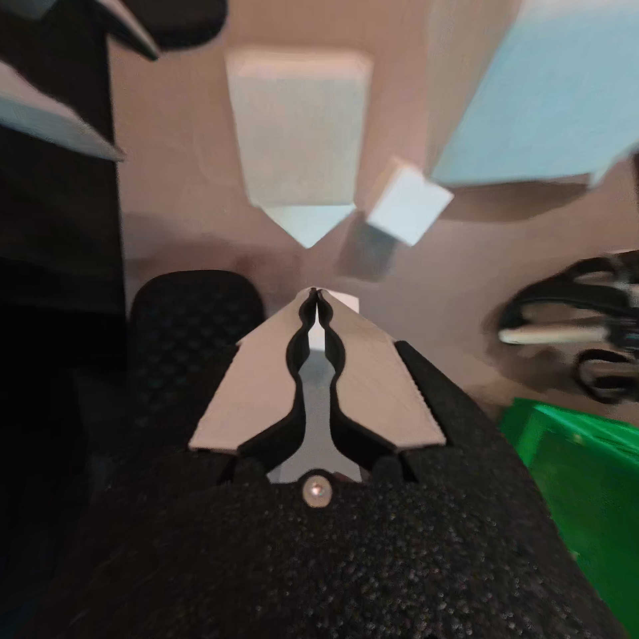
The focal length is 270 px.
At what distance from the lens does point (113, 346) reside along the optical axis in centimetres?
26.0

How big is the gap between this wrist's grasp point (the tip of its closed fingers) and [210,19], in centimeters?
33.9

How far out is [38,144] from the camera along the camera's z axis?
237 millimetres

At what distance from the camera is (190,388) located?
7.8 cm

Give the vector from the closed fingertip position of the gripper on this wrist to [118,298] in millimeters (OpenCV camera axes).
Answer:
(-200, -7, 114)

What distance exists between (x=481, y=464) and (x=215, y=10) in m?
0.437

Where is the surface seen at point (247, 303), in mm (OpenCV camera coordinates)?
(-68, -15, 255)

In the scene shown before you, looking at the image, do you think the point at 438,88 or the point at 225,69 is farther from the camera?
the point at 225,69

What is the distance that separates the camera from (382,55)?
0.973 feet

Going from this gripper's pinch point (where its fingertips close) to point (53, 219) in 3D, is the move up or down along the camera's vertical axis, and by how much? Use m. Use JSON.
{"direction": "up", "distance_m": 0.074}

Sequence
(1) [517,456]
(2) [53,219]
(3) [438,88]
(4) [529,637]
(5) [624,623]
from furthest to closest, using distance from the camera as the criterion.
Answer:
(5) [624,623] > (2) [53,219] > (3) [438,88] > (1) [517,456] > (4) [529,637]

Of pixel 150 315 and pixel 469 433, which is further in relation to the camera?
pixel 150 315

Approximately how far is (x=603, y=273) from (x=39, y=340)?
0.503 meters

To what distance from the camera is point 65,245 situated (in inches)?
9.46

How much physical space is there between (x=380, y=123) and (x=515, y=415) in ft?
1.062

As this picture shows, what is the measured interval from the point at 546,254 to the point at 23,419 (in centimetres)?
50.4

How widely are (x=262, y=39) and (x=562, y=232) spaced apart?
389 millimetres

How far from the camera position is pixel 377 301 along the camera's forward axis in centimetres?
28.0

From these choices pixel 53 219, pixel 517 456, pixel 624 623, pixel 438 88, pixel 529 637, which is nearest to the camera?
pixel 529 637

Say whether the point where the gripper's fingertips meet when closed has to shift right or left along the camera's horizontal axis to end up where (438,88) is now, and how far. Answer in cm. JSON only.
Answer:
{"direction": "right", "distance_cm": 4.9}

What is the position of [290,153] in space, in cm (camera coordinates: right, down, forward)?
(-1.6, -9.1, 14.7)

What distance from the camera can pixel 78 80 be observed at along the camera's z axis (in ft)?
0.842

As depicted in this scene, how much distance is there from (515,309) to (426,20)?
337 mm

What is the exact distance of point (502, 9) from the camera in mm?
53

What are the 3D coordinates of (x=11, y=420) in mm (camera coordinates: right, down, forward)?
(-226, 74, 197)

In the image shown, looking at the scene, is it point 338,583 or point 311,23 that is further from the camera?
point 311,23

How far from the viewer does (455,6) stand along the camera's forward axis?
0.067 m
